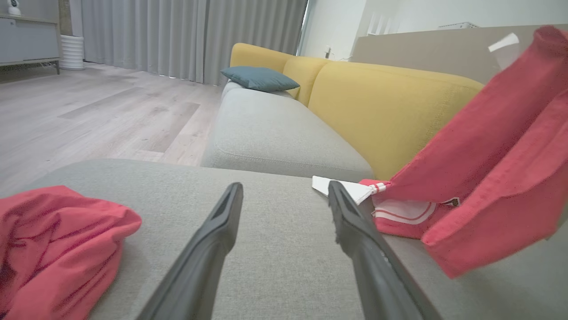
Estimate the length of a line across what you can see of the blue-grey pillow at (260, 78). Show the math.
Actual size ≈ 64.7 cm
Edge pixels: (220, 71), (299, 86)
Size in the image = √((299 - 220)² + (86 - 71)²) = 80 px
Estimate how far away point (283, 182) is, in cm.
43.9
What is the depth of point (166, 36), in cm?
299.6
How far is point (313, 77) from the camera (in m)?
1.612
